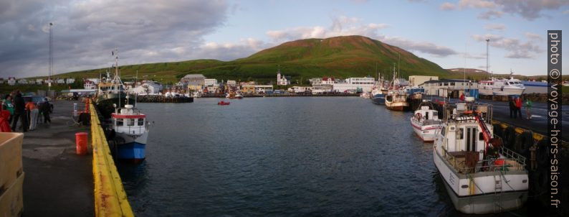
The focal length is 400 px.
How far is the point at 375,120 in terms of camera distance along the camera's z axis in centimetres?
6488

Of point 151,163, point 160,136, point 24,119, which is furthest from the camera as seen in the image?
point 160,136

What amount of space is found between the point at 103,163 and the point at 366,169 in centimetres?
1848

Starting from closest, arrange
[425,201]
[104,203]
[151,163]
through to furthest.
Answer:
[104,203], [425,201], [151,163]

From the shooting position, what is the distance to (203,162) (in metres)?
29.5

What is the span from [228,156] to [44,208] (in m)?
22.7

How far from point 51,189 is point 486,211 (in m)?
16.5

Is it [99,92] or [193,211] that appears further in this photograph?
[99,92]

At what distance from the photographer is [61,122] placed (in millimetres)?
33219

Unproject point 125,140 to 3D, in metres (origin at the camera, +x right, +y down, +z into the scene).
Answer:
(-11.11, 2.23, 27.92)

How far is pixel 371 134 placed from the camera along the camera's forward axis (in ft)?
151

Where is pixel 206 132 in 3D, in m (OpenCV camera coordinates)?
(-9.47, 2.92, 48.56)

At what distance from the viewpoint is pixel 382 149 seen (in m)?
35.7

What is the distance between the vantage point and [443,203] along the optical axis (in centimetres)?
1970

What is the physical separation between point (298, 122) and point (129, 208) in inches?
2114

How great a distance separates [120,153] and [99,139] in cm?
894

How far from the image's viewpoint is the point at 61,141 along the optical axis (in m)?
21.6

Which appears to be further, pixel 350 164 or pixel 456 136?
pixel 350 164

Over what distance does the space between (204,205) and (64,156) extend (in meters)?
6.59

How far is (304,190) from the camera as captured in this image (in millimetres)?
22125

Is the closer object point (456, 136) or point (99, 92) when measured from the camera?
point (456, 136)

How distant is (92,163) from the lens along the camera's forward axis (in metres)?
15.8

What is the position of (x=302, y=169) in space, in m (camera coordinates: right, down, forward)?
(1.26, 4.17, 27.47)
